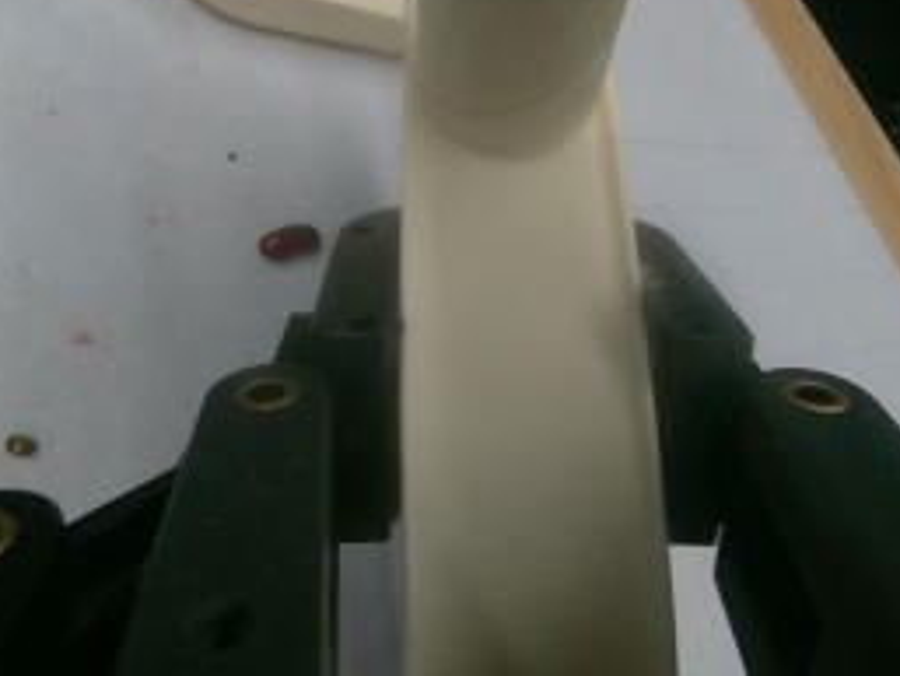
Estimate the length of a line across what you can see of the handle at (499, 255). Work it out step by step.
True size: about 2.7 cm
Opposite edges: (400, 255), (635, 256)
Size in the image = sqrt((635 - 400)^2 + (256 - 255)^2) = 235 px
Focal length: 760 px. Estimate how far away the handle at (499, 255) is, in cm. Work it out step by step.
Distance from the camera = focal length * true size / size in the image = 760 * 2.7 / 235 = 8.7 cm
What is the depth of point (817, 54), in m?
0.413
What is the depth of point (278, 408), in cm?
7.0
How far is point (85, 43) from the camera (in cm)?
19.9
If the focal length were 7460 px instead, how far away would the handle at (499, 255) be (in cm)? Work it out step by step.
Distance from the camera = focal length * true size / size in the image = 7460 * 2.7 / 235 = 85.7 cm
